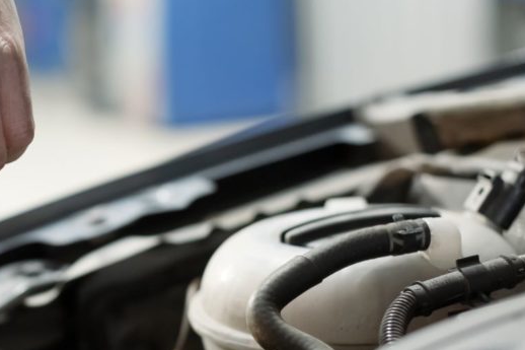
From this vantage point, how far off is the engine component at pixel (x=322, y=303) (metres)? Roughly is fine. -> 0.82
